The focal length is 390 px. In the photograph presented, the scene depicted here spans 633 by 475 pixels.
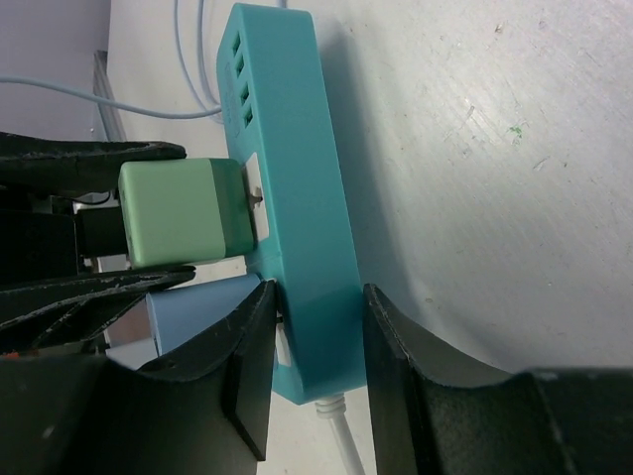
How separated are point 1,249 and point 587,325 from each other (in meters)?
0.218

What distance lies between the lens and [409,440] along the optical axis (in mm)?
67

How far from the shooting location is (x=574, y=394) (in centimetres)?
3.1

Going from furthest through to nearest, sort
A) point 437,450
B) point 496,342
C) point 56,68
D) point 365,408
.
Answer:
point 56,68
point 365,408
point 496,342
point 437,450

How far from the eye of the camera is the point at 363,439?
0.660ft

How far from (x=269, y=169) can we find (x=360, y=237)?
0.205 feet

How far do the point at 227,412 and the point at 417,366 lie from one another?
0.035 metres

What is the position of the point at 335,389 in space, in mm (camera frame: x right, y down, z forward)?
(7, 54, 138)

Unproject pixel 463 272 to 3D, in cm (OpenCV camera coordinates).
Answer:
(5.4, 1.3, 14.2)

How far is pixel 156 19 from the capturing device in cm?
37.8

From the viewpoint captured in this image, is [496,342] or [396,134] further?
[396,134]

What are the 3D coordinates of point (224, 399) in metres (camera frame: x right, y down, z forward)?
(-0.016, 0.028, 0.067)

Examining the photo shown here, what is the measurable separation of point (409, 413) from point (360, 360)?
0.251 feet

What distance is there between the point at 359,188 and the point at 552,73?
0.291 feet

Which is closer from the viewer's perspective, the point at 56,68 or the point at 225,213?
the point at 225,213

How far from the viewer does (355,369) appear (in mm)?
141

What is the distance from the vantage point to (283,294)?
0.453 feet

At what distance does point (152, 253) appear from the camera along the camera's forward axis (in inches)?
5.53

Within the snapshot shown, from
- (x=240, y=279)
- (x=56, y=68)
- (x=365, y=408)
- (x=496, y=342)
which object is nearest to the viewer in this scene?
(x=496, y=342)

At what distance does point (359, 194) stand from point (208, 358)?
0.120 meters

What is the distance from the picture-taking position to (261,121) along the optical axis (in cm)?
14.3

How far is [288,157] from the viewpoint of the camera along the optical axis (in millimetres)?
144

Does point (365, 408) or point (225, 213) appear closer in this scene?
point (225, 213)
